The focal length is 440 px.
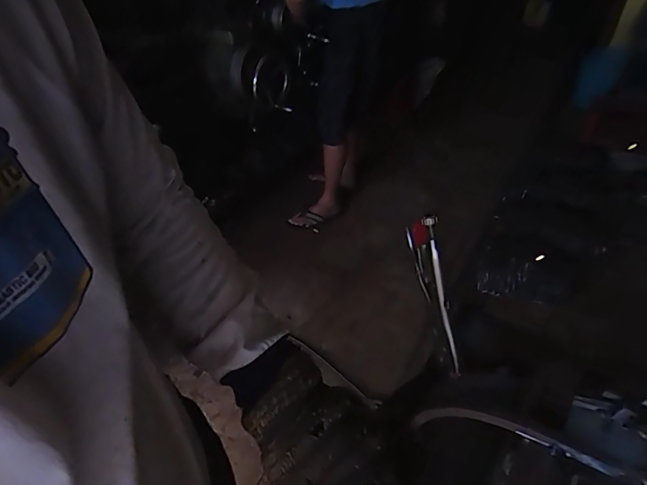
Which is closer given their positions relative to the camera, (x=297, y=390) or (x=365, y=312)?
(x=297, y=390)

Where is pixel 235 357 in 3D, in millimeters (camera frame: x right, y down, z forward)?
(-70, 92, 353)

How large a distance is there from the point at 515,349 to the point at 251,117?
3.940 ft

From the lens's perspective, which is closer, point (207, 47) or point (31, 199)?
point (31, 199)

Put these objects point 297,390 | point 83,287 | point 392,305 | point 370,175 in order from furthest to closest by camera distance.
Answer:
point 370,175, point 392,305, point 297,390, point 83,287

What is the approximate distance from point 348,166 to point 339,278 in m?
0.472

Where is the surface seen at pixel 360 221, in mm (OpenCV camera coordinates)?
(156, -87, 1873)

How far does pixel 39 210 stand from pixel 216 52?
139.9 centimetres

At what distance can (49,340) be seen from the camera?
207mm

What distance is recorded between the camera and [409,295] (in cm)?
165.1

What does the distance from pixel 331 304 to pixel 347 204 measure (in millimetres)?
433

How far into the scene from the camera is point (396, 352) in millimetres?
1627

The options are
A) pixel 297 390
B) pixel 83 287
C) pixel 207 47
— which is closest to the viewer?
pixel 83 287

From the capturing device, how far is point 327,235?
6.339 ft

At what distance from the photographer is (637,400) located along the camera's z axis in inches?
16.69

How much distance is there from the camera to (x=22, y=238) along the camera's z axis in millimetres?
185

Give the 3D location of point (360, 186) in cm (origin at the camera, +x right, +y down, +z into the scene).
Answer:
(15.6, -23.7, 186.7)

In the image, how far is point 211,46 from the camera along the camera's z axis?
1475 mm

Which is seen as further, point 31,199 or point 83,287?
point 83,287

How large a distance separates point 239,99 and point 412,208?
779 mm

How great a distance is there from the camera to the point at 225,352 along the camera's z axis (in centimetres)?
37.0

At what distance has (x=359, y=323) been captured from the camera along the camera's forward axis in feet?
5.721

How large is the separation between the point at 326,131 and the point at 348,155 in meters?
0.139
